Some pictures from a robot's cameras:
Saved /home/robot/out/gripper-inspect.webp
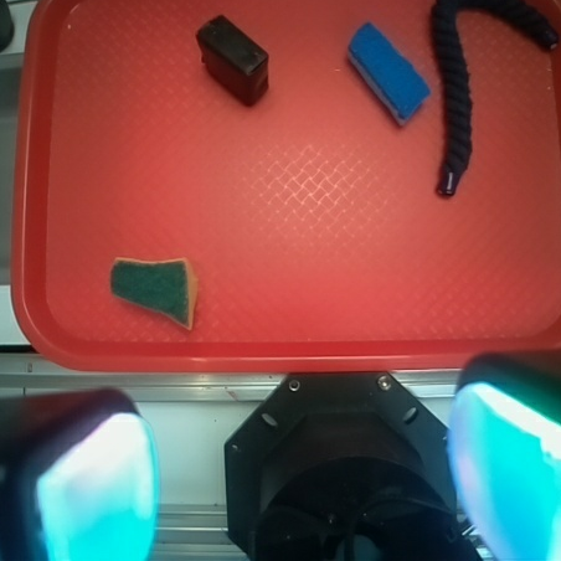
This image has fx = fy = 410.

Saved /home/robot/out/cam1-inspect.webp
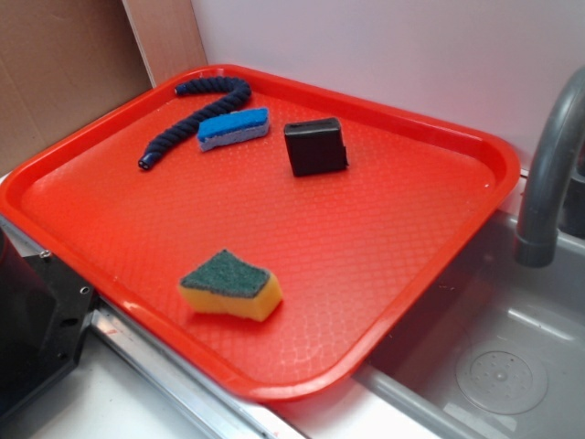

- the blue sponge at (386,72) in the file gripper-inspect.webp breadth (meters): 0.033
